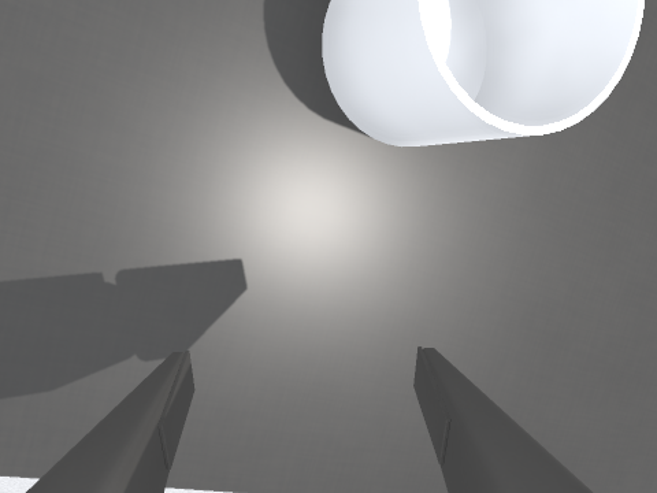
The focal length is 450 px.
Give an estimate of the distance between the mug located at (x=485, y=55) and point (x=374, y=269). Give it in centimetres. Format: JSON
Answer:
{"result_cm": 12.4}
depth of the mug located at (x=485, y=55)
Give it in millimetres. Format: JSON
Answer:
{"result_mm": 236}
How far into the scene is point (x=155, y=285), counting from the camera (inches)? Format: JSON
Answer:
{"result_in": 7.9}
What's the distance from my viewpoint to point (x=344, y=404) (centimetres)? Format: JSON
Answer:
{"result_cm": 24.5}
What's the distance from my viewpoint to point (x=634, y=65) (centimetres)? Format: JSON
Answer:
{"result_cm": 27.8}
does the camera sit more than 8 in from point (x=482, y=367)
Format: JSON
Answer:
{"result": true}
